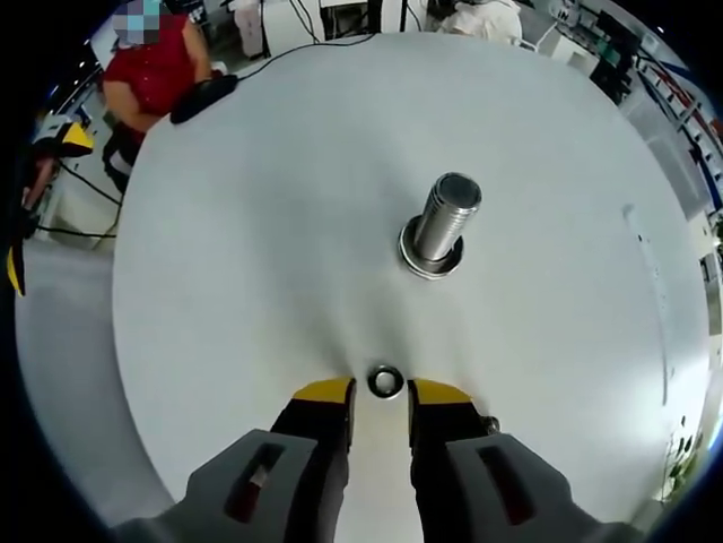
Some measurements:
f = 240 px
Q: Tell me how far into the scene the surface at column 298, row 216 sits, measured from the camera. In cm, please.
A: 15.2
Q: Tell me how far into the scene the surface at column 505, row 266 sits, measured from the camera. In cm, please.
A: 14.0
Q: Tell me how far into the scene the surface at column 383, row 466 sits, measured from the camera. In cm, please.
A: 11.0
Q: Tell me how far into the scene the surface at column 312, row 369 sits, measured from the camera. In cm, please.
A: 12.7
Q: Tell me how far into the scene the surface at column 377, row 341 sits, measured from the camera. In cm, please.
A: 13.1
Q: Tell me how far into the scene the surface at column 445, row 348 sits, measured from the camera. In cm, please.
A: 12.8
